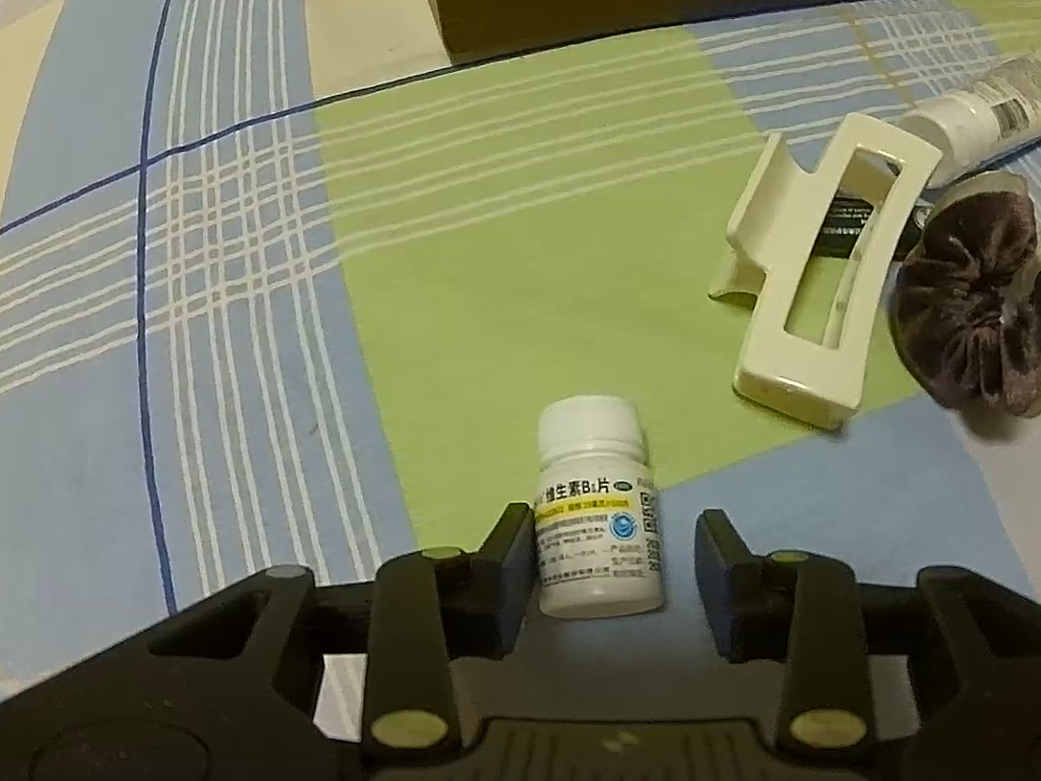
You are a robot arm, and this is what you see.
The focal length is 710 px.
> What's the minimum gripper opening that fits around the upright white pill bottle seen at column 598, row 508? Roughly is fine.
1 inch
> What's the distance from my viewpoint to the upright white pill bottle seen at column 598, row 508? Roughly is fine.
6 inches
